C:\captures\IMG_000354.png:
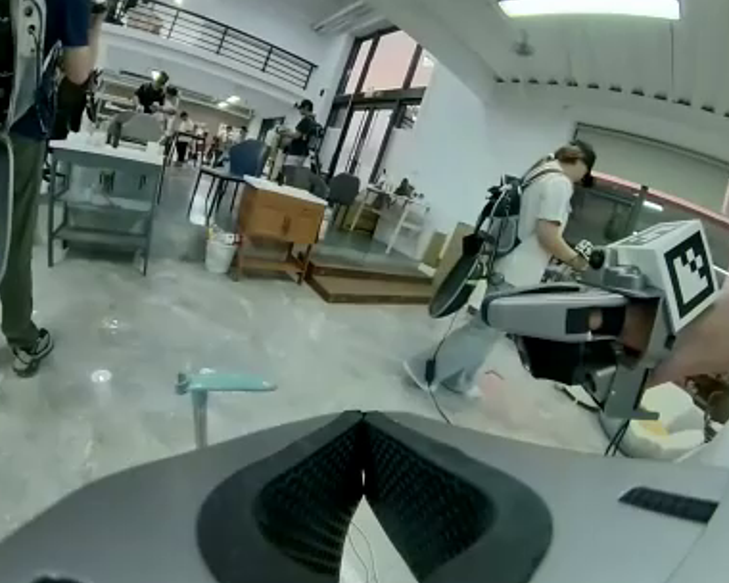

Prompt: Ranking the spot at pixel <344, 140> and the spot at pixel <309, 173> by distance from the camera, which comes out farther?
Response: the spot at pixel <344, 140>

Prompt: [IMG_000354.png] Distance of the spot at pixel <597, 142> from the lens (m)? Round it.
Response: 2.5 m

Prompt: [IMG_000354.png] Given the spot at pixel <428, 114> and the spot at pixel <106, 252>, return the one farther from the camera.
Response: the spot at pixel <428, 114>

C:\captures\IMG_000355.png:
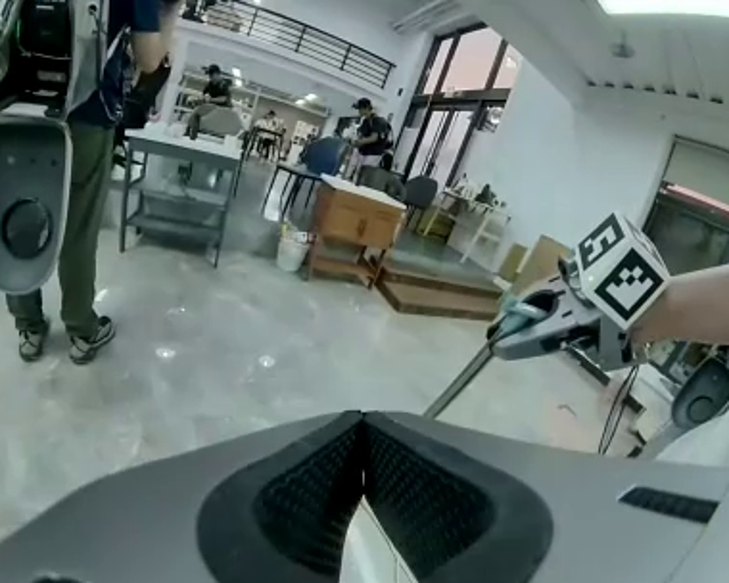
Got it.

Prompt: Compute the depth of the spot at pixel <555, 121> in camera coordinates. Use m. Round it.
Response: 2.9 m

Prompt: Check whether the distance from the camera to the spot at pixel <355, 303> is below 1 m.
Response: no

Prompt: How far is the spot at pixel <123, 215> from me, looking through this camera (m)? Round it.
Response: 1.5 m

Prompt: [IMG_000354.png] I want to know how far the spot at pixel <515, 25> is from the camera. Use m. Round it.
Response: 1.9 m

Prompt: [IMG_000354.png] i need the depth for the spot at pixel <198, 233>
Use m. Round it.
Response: 2.1 m

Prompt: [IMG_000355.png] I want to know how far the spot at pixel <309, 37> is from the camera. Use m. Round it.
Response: 4.2 m

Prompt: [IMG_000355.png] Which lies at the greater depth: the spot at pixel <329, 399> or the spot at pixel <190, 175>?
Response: the spot at pixel <190, 175>

